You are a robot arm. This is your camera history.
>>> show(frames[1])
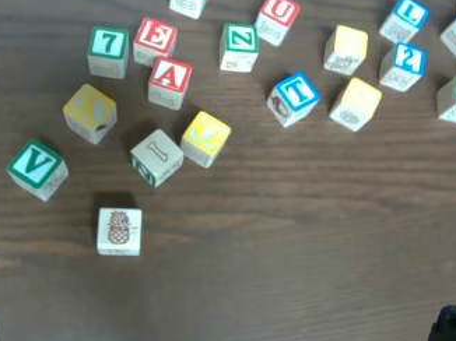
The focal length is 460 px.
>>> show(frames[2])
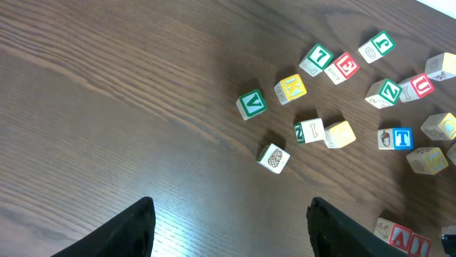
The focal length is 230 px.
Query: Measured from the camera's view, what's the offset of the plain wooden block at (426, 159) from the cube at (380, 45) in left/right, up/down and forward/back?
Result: 59 mm right, then 166 mm down, then 10 mm back
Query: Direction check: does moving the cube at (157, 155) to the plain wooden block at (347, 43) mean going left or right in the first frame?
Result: right
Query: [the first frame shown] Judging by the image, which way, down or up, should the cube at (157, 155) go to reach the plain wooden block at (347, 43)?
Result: up
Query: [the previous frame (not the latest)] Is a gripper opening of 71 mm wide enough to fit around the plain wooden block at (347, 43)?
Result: yes
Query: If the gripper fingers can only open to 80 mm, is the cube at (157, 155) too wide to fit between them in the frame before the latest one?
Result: no
